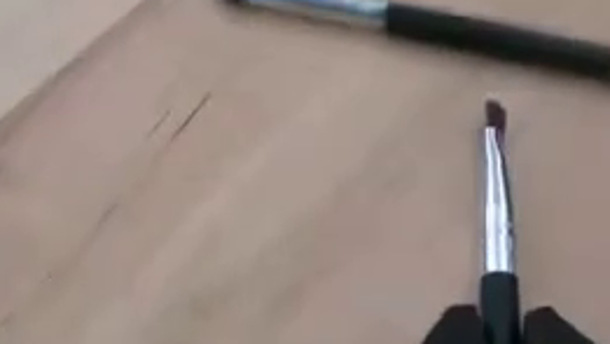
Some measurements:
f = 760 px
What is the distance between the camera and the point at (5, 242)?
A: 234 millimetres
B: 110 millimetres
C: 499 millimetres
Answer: B
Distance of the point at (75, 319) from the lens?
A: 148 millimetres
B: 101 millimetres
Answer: B
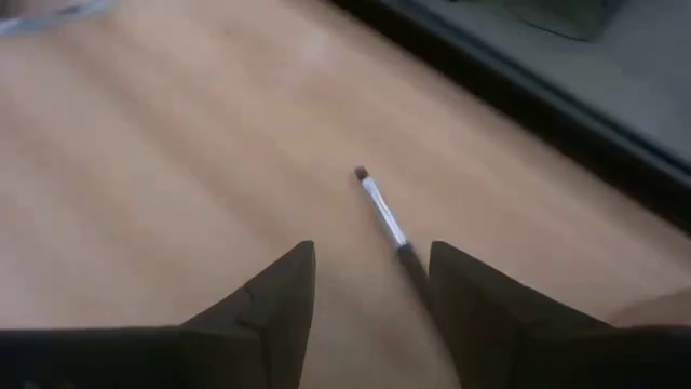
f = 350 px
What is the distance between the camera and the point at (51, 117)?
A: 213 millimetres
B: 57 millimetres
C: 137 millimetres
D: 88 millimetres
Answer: C
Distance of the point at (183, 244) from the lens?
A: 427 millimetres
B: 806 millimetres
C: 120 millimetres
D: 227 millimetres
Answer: C
